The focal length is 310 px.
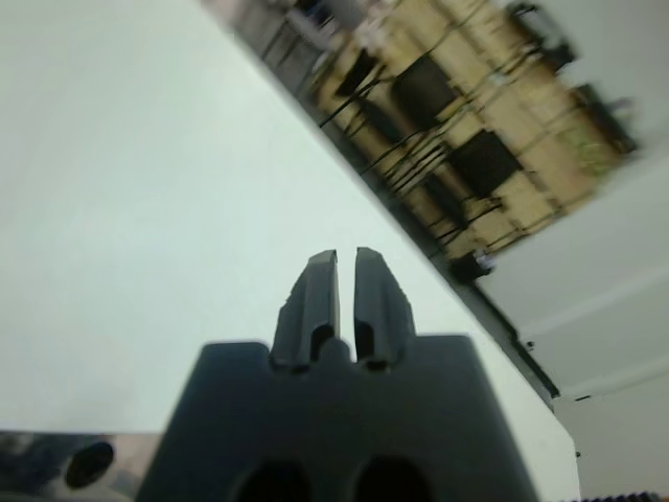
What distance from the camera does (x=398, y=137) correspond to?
2.343 m

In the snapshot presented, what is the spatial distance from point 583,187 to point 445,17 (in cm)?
178.8

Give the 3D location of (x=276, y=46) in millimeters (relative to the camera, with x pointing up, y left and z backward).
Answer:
(1903, 589, -2648)

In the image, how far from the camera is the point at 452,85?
250.3 centimetres

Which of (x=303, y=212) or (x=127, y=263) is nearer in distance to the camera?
(x=127, y=263)

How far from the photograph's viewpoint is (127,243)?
0.230m

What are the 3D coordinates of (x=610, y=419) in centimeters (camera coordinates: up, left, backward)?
(-111.3, -195.2, -223.0)

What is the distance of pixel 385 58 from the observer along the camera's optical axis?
2.649 m

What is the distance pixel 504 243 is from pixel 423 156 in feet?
3.415

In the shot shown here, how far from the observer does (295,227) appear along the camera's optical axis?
0.378 meters

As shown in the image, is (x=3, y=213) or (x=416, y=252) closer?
(x=3, y=213)

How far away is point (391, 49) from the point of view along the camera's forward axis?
2690 mm

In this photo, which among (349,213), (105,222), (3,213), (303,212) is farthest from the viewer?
(349,213)

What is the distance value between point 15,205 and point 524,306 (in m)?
3.068

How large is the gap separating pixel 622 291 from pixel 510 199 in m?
1.078

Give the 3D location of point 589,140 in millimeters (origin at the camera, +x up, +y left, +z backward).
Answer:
(1005, -1918, -2411)

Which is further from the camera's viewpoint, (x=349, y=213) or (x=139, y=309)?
(x=349, y=213)

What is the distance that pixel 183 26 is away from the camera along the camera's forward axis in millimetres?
480

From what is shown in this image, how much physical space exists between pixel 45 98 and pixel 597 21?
11.666 ft

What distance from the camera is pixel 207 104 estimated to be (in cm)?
40.4

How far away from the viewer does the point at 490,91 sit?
2.522 metres

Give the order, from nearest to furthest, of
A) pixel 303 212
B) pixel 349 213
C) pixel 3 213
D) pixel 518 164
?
pixel 3 213 → pixel 303 212 → pixel 349 213 → pixel 518 164

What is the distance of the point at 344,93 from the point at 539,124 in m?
1.583
